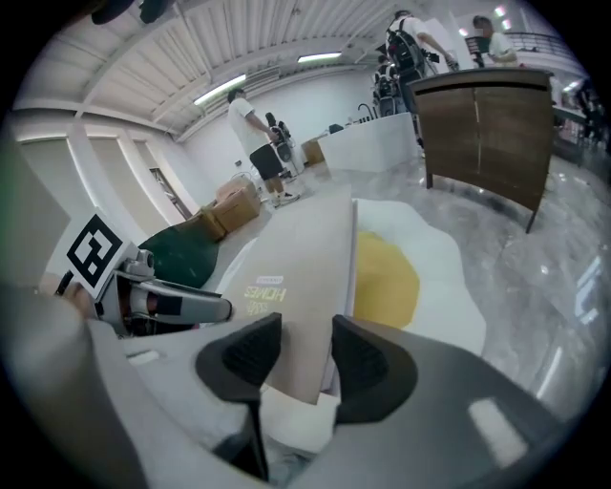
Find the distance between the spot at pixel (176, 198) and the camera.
2210 mm.

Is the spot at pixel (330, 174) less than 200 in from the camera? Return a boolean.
True

